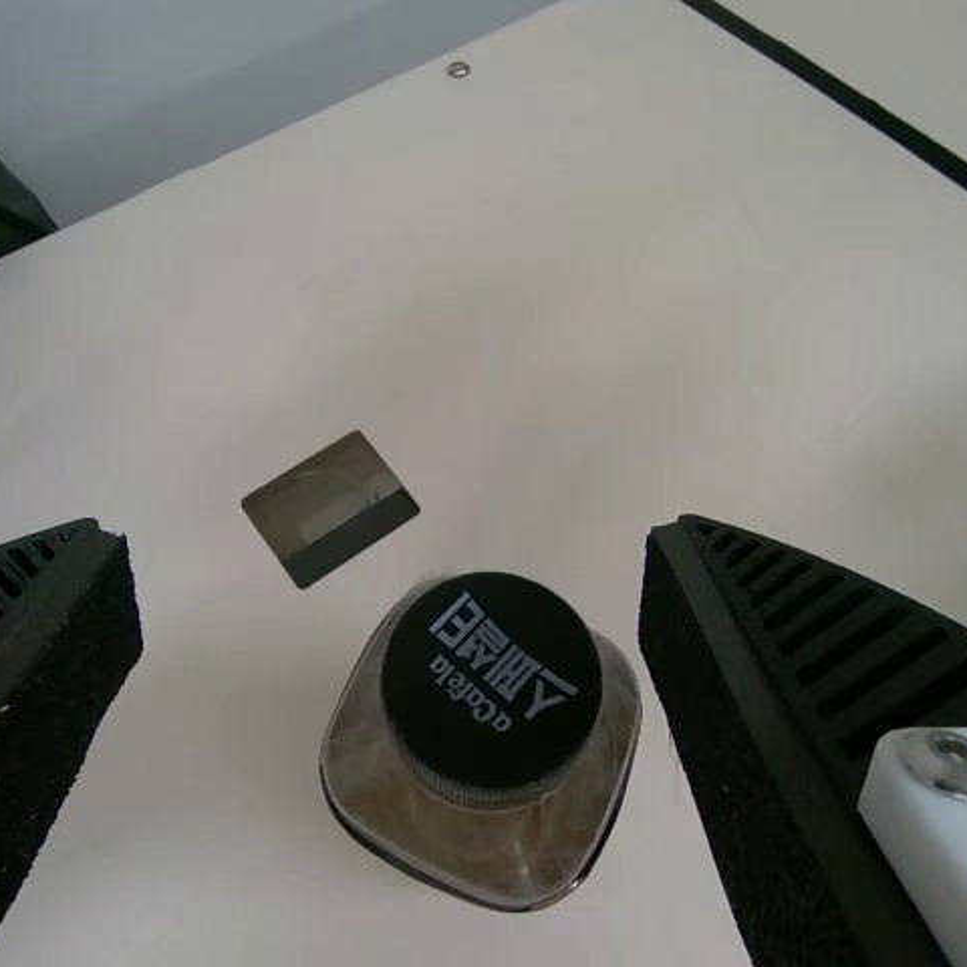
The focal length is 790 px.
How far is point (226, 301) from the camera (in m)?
0.40
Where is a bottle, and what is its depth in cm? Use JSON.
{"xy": [484, 734], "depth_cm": 13.4}
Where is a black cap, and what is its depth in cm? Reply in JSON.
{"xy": [492, 673], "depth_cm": 13.9}
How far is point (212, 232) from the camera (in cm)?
41.8
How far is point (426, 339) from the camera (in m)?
0.38
